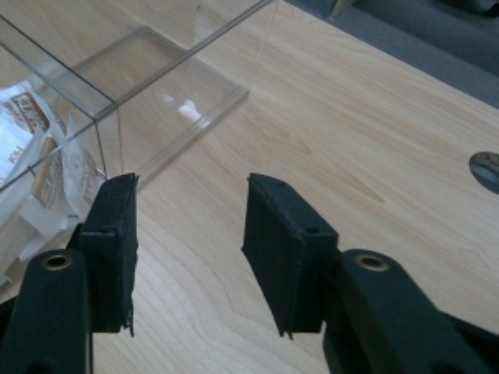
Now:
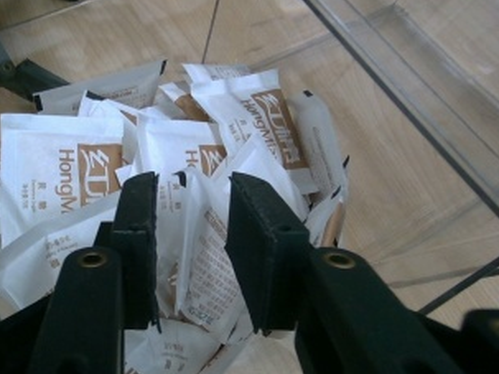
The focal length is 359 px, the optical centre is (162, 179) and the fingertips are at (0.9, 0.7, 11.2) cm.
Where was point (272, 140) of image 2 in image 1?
[21, 119]
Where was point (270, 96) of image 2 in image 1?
[23, 96]
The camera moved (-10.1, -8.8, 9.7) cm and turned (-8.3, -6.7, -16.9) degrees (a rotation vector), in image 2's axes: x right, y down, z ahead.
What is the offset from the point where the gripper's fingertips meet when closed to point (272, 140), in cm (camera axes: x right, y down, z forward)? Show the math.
In image 1: (21, 119)
Lens distortion: small
With the camera's turn undone = (21, 119) rotated by (8.3, 6.7, 16.9) degrees = (93, 34)
Shift in x = 93 - 272 = -179 px
Pixels from centre = 93 - 162 = -69 px
Depth = (focal length × move right - pixels from centre × move ahead) / shift = (359 × (-10.1) - (-69) × 9.7) / (-179) = (-3625.9 - (-669.3)) / (-179) = -2956.6 / (-179) = 16.5 cm
Right of the camera = (x - centre x) × depth / focal length = (272 - 162) × 16.5 / 359 = 5.1 cm
Down from the camera = (y - centre y) × depth / focal length = (140 - 179) × 16.5 / 359 = -1.8 cm
Offset = (right, down, depth) - fingertips = (5.1, -1.8, 16.5) - (0.9, 0.7, 11.2) = (4.2, -2.5, 5.3) cm
Is that point where the fingertips would close? no
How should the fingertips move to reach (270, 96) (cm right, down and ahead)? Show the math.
In image 1: (23, 96)
Lens distortion: small
With the camera's turn undone = (23, 96) rotated by (8.3, 6.7, 16.9) degrees = (101, 11)
Shift in x = 101 - 270 = -169 px
Pixels from centre = 101 - 162 = -61 px
Depth = (focal length × move right - pixels from centre × move ahead) / shift = (359 × (-10.1) - (-61) × 9.7) / (-169) = (-3625.9 - (-591.7)) / (-169) = -3034.2 / (-169) = 18.0 cm
Right of the camera = (x - centre x) × depth / focal length = (270 - 162) × 18.0 / 359 = 5.4 cm
Down from the camera = (y - centre y) × depth / focal length = (96 - 179) × 18.0 / 359 = -4.2 cm
Offset = (right, down, depth) - fingertips = (5.4, -4.2, 18.0) - (0.9, 0.7, 11.2) = (4.5, -4.9, 6.8) cm
Is that point where the fingertips would close? no
